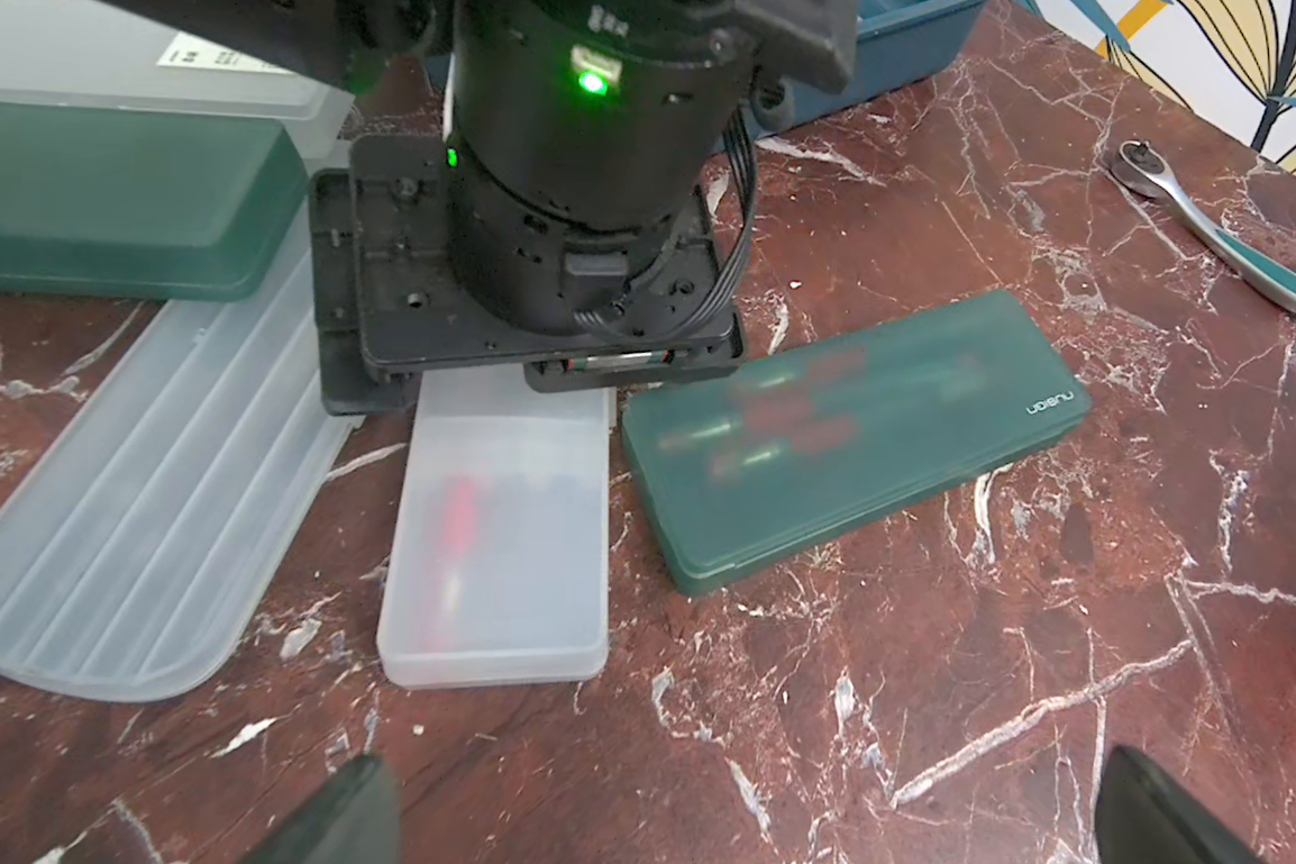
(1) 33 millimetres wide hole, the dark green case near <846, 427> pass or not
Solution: No
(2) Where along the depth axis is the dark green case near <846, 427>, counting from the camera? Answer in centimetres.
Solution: Depth: 30.3 centimetres.
